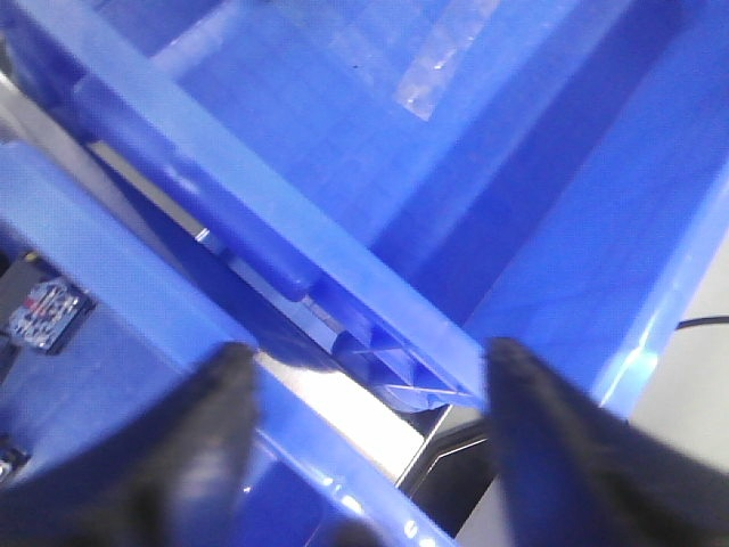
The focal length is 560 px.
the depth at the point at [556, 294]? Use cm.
Relative to the camera, the point at [556, 294] sits at a depth of 28.2 centimeters.
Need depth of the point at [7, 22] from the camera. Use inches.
From the lens, the point at [7, 22] is about 8.5 inches away.
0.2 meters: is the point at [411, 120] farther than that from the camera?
Yes.
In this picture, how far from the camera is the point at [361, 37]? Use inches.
From the viewpoint of this photo, the point at [361, 37] is 15.6 inches away.
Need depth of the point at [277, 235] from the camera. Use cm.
The point at [277, 235] appears at a camera distance of 18.8 centimeters.
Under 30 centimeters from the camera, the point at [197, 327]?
Yes.
